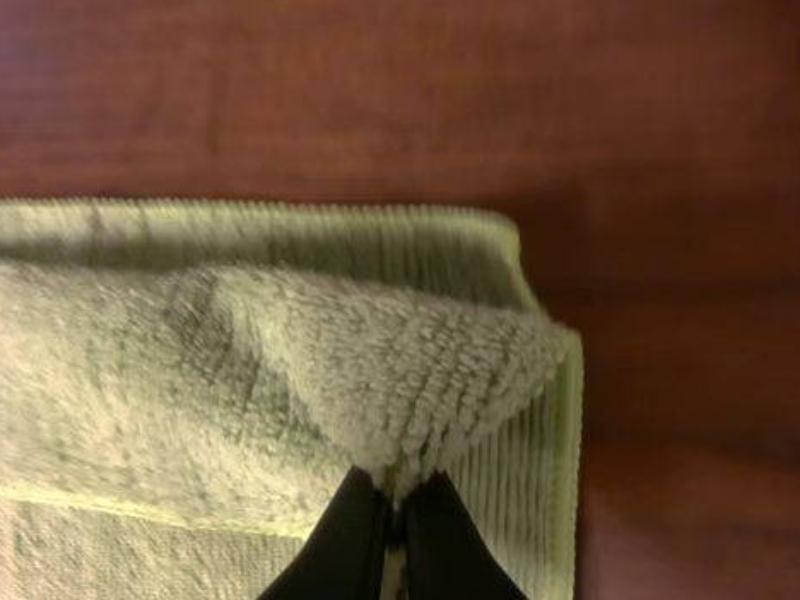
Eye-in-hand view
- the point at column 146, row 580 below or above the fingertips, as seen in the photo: below
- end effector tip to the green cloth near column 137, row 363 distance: 7.1 centimeters
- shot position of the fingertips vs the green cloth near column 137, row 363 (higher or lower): lower
